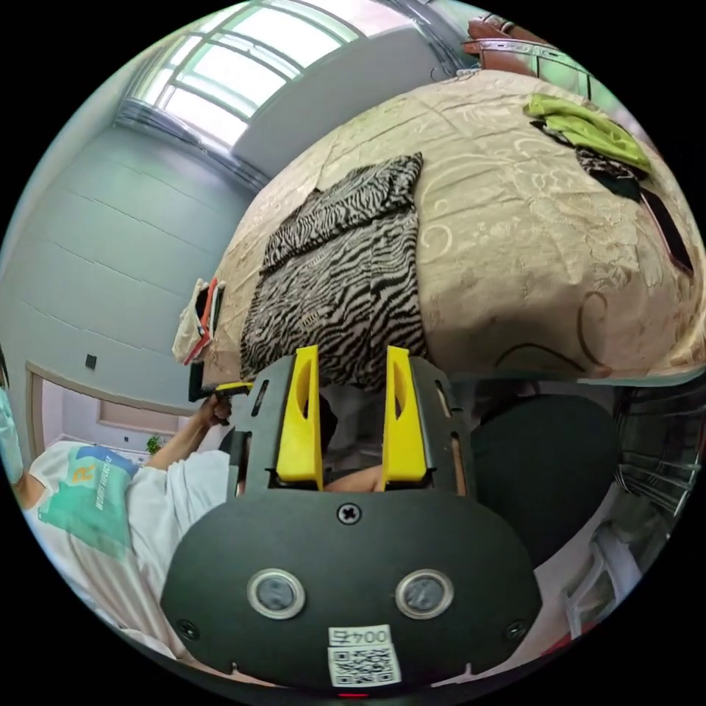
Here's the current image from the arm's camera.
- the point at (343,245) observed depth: 46.3 centimetres
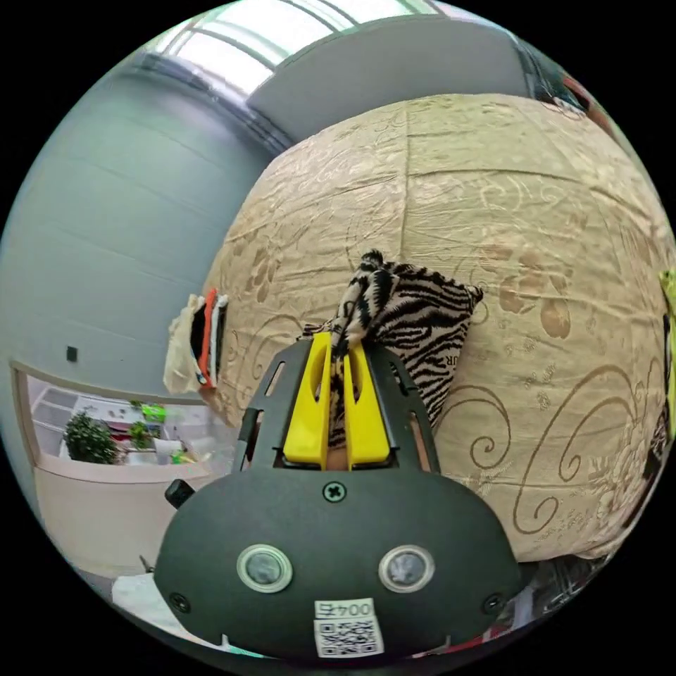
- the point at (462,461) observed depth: 27.4 centimetres
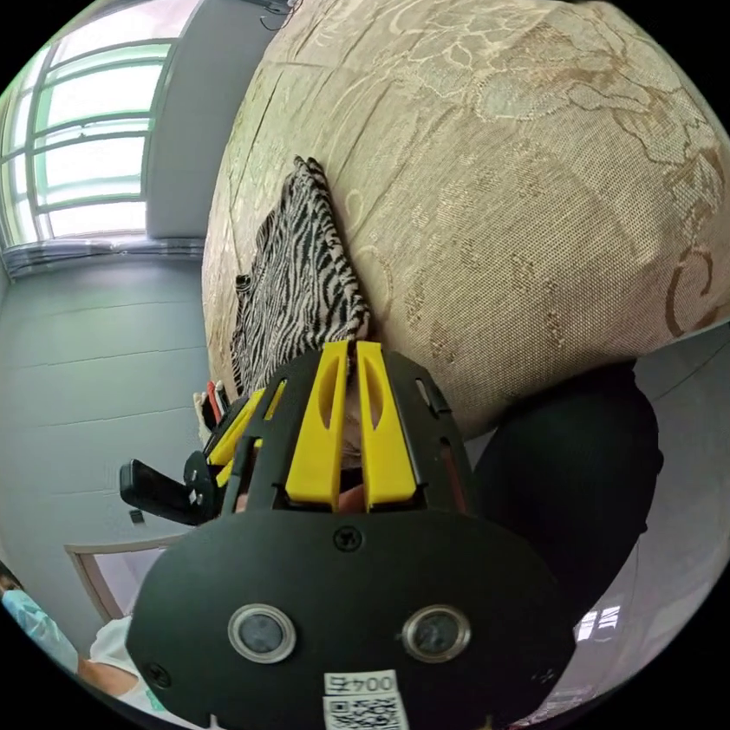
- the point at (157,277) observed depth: 220.9 centimetres
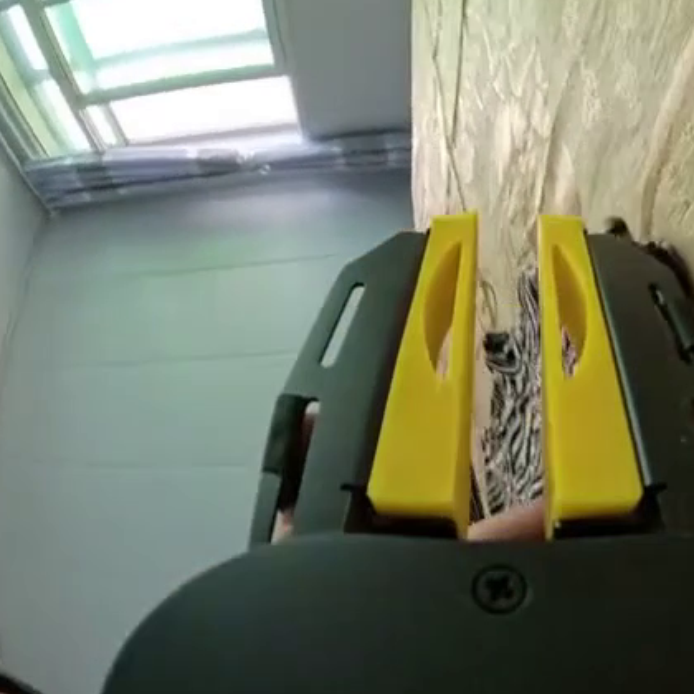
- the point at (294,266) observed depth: 312.6 centimetres
